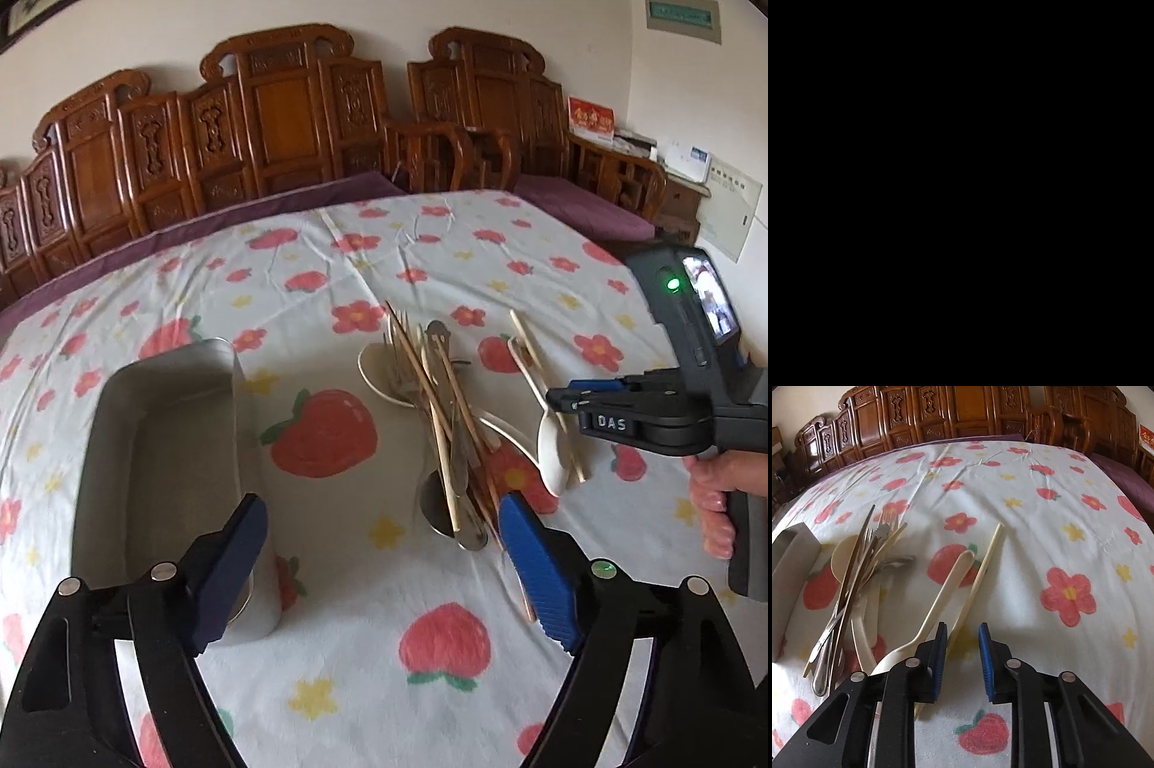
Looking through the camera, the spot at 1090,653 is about ten centimetres away.
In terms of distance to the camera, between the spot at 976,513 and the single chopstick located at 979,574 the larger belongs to the spot at 976,513.
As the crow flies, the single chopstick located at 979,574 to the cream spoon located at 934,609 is five centimetres.
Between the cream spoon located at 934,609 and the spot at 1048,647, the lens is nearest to the spot at 1048,647.
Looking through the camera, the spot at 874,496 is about twenty-eight centimetres away.
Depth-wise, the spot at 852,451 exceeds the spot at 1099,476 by sixty-six centimetres.
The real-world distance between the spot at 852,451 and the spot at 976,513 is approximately one hundred forty-three centimetres.
